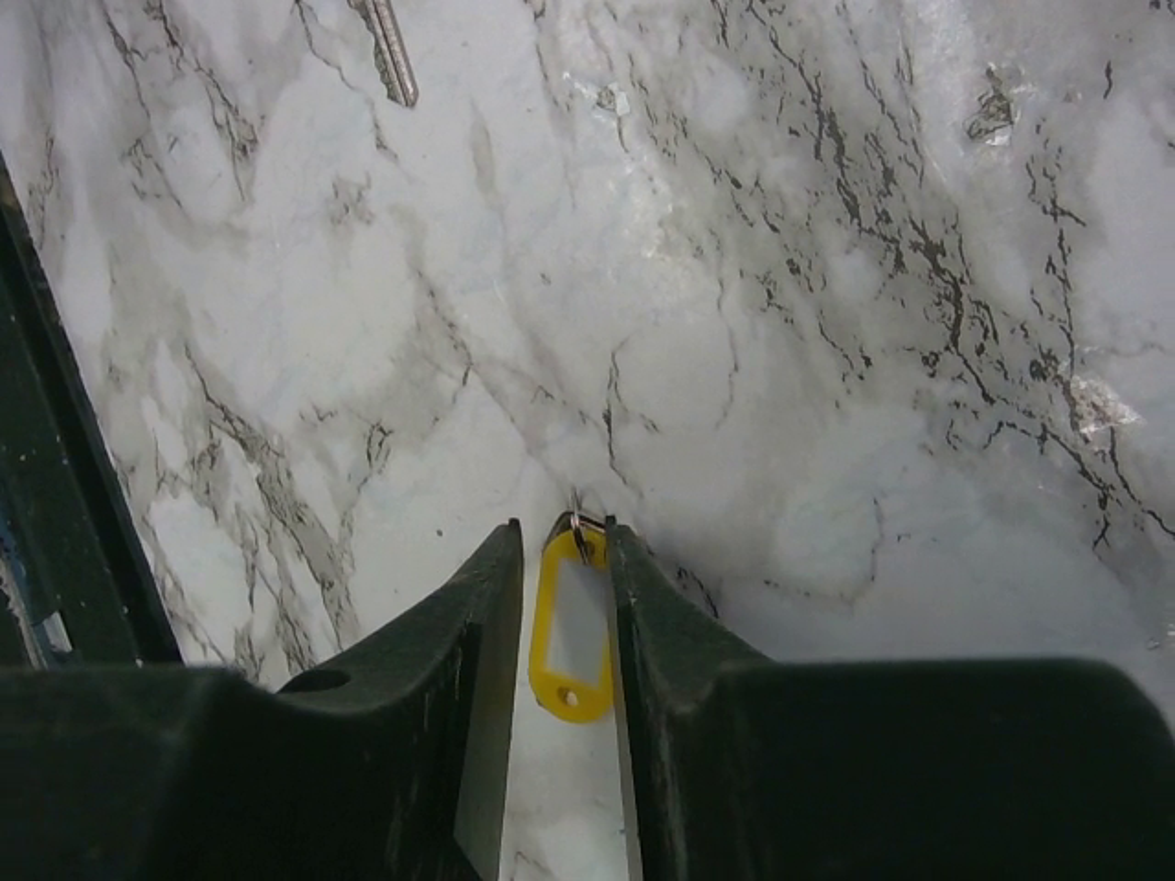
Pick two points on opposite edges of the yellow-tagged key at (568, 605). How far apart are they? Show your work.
Physical size: about 5.1 cm
Edges: (565, 514), (572, 722)
Size in pixels = sqrt((572 - 565)^2 + (722 - 514)^2) = 208 px
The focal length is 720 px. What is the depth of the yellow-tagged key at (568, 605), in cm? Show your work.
Distance from the camera = focal length * physical size / size in pixels = 720 * 5.1 / 208 = 17.7 cm
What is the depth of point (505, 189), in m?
0.159
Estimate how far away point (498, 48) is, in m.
0.154
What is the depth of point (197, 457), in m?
0.226
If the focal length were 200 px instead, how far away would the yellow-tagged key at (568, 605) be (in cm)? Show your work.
Distance from the camera = focal length * physical size / size in pixels = 200 * 5.1 / 208 = 4.9 cm
